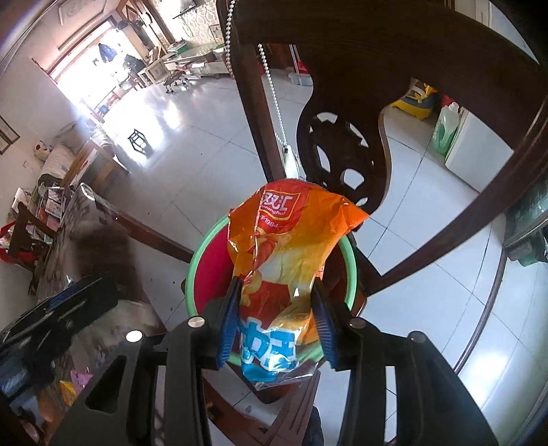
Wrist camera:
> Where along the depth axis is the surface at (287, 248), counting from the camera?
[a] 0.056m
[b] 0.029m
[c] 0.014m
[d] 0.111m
[d]
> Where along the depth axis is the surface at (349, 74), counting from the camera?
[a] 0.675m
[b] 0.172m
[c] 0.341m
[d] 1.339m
[b]
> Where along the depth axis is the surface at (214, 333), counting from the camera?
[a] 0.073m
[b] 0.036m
[a]
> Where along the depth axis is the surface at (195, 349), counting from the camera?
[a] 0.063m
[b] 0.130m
[a]
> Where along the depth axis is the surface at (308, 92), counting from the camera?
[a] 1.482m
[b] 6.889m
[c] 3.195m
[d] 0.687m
[a]
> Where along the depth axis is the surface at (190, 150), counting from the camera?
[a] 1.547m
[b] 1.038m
[a]
